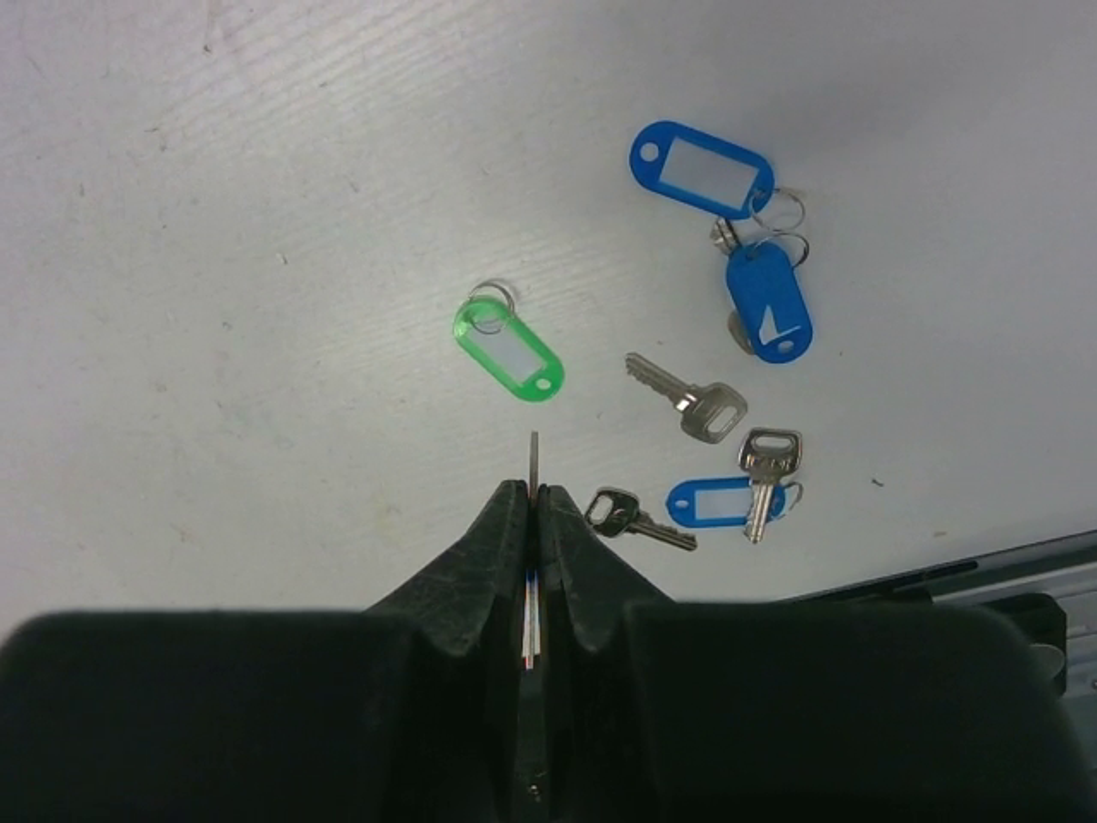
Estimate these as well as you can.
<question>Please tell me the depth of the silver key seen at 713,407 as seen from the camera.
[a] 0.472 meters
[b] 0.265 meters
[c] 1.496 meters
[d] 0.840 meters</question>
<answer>[b] 0.265 meters</answer>
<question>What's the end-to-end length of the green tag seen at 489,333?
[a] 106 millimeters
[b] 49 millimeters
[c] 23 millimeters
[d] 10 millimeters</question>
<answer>[b] 49 millimeters</answer>
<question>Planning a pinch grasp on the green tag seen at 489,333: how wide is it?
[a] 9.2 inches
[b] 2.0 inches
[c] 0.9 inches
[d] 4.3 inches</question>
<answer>[c] 0.9 inches</answer>
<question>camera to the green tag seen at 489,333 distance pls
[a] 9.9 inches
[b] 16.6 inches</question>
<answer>[a] 9.9 inches</answer>
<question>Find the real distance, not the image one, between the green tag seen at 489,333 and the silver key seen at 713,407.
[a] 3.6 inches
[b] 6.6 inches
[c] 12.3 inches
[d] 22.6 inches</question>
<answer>[a] 3.6 inches</answer>
